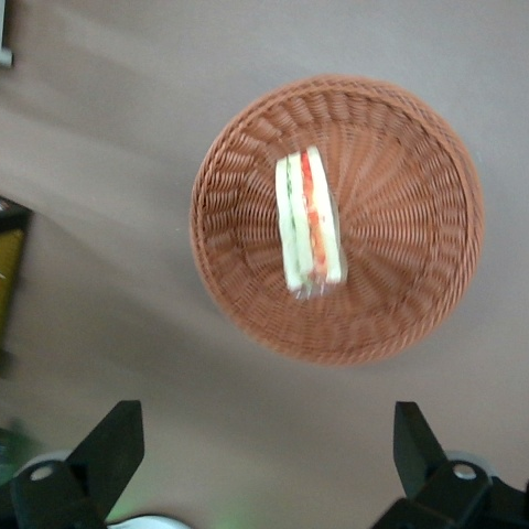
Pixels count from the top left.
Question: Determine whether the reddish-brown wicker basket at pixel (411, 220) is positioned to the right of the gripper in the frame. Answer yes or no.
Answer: Yes.

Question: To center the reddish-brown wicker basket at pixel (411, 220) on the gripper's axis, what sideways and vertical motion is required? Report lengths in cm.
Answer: The gripper should go 13.0 centimetres right and 5.5 centimetres up.

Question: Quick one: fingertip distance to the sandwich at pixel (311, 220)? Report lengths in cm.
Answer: Something like 24.7 centimetres.

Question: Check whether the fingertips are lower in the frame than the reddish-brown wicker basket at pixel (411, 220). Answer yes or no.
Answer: Yes.

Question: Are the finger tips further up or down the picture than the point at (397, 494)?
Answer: The finger tips are further up in the picture.

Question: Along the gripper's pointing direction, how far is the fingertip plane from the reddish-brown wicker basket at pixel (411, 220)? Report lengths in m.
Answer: I'd say 0.309 metres.

